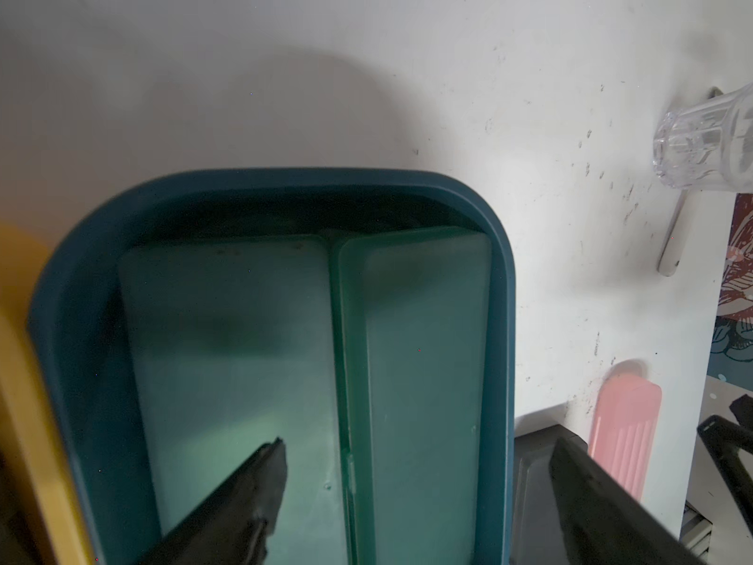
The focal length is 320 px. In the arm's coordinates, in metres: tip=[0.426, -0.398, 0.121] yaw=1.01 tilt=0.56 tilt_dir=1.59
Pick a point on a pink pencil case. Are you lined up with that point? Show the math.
Pink pencil case: pixel (627, 410)
Spot straight below the gripper: (379, 399)
Gap right in the picture ≈ 0.265 m
Gap up in the picture ≈ -0.104 m
Picture right, in the arm's axes = (cos(yaw), sin(yaw)) = (cos(1.01), sin(1.01)) = (0.532, 0.847)
Picture up, in the arm's axes = (-sin(yaw), cos(yaw)) = (-0.847, 0.532)
Move = gap right * picture right + gap up * picture up = 0.265 * (0.532, 0.847) + (-0.104) * (-0.847, 0.532) = (0.229, 0.169) m
Goal = tip + move = (0.426, -0.398) + (0.229, 0.169) = (0.655, -0.229) m
Distance to move = sqrt(0.229^2 + 0.169^2) = 0.285 m
Lined up (within 0.02 m)? 0.285 >= 0.02, so no
